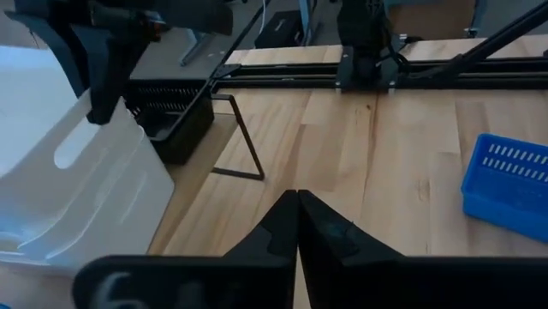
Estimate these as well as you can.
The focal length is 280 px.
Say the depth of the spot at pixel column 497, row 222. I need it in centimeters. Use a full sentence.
Along the camera's viewing axis, the spot at pixel column 497, row 222 is 34.9 cm out.

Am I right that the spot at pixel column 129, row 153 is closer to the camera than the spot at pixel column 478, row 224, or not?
yes

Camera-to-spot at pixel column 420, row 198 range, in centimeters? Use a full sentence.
The camera sees the spot at pixel column 420, row 198 at a depth of 40.5 cm.

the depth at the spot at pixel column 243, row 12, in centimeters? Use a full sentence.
Along the camera's viewing axis, the spot at pixel column 243, row 12 is 335.1 cm out.

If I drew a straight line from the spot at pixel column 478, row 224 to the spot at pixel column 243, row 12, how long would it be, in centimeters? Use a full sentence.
From the spot at pixel column 478, row 224 to the spot at pixel column 243, row 12 it is 357.5 cm.

